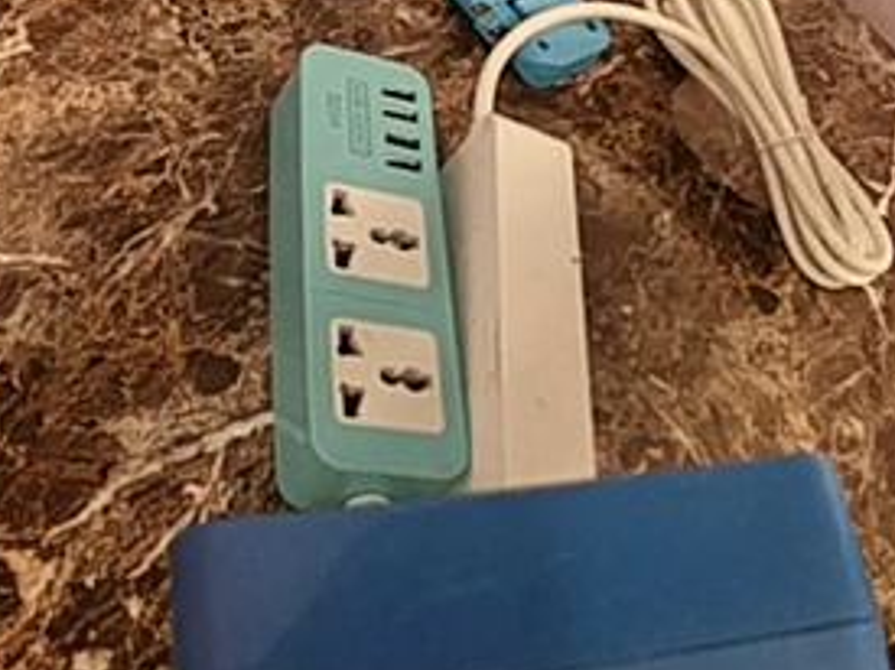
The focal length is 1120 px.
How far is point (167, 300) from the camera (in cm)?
32.8
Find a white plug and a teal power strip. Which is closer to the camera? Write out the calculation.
White plug: pixel (506, 177), depth ≈ 35.6 cm
Teal power strip: pixel (369, 411), depth ≈ 31.2 cm
Depths: 31.2 < 35.6
Answer: teal power strip
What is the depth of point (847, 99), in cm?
60.1
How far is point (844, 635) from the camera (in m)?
0.087
